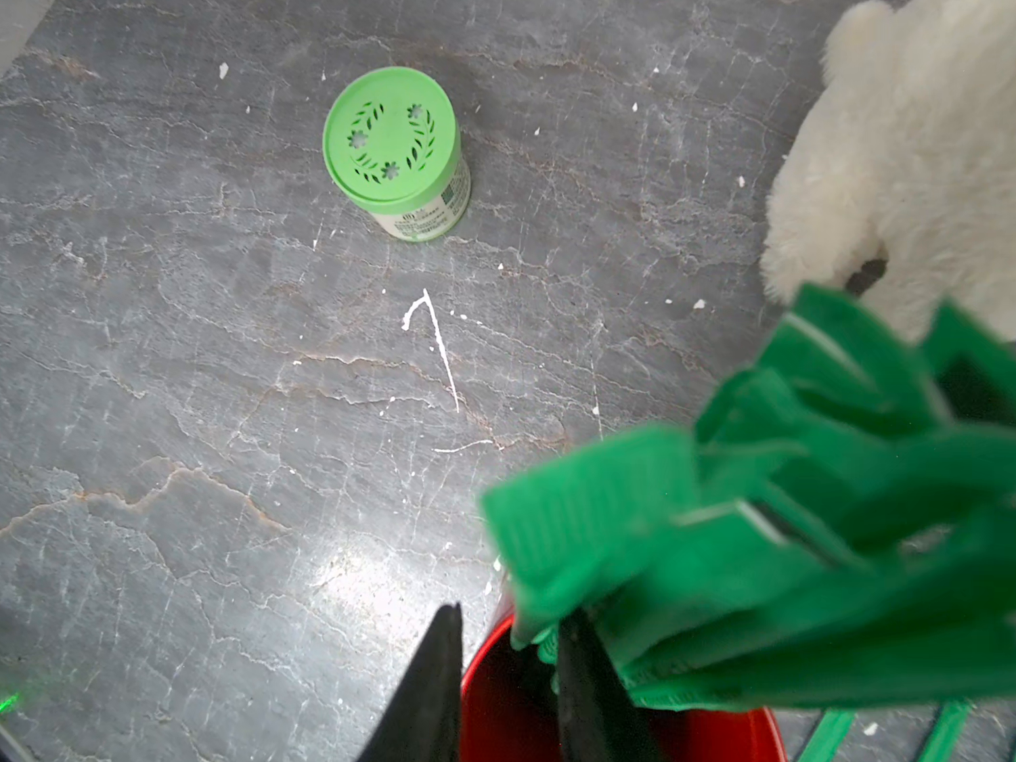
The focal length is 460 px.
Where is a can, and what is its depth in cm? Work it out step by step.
Position in the image: (392, 141)
Edges: (329, 173), (459, 140)
Apparent span = √((459 - 329)² + (173 - 140)²) = 134 px
Real span ≈ 6.7 cm
Distance from the camera = focal length · real span / apparent span = 460 · 6.7 / 134 = 23.0 cm
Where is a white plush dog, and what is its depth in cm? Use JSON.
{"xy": [965, 166], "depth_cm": 15.2}
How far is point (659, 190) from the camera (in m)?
0.26
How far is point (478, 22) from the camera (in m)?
0.28
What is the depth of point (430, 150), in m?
0.22
